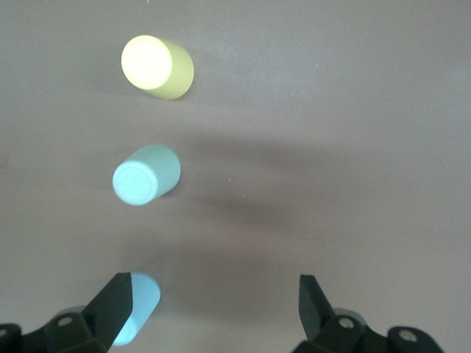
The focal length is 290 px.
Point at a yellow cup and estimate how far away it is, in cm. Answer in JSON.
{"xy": [156, 64], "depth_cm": 30.7}
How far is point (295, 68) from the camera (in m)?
0.381
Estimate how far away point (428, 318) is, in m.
0.466
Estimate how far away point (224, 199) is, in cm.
43.0
